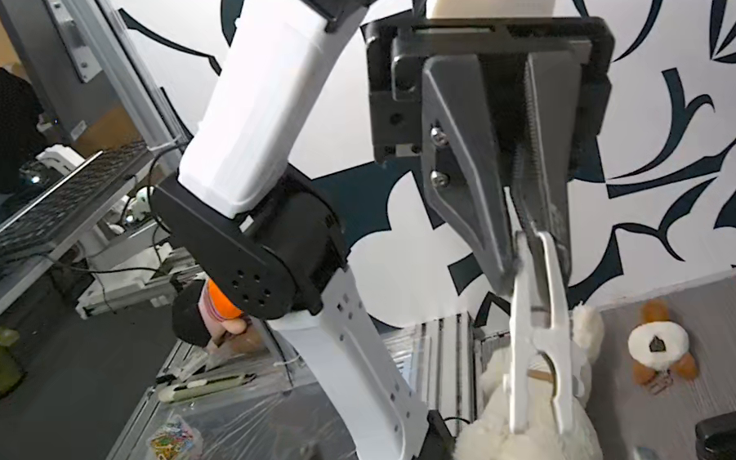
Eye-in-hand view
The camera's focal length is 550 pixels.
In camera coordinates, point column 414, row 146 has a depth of twenty-four centimetres.
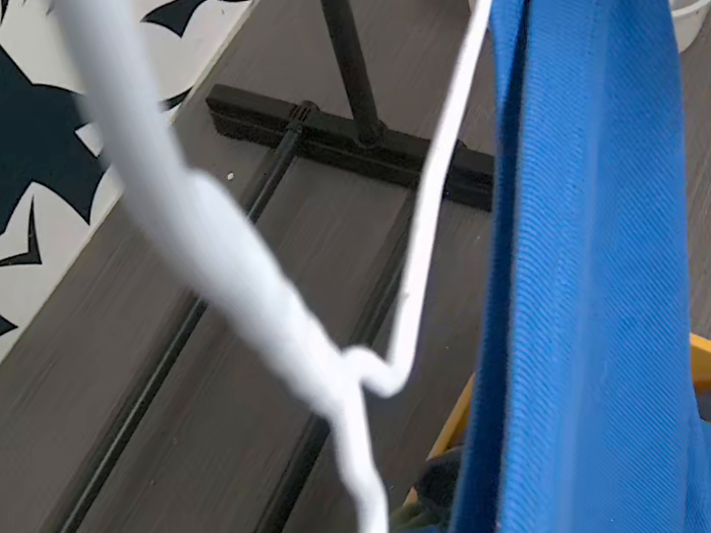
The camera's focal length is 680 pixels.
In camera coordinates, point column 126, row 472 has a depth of fifty-six centimetres.
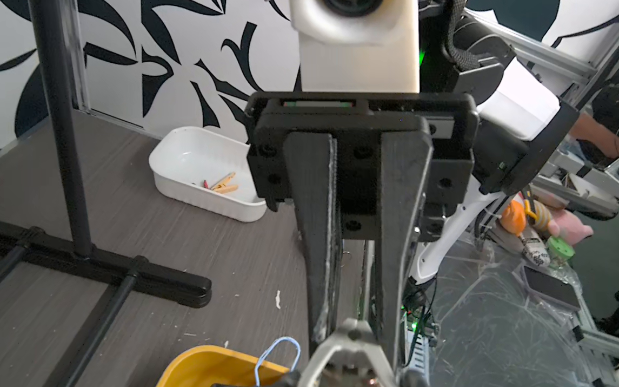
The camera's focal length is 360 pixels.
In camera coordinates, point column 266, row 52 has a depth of seventy-five centimetres.
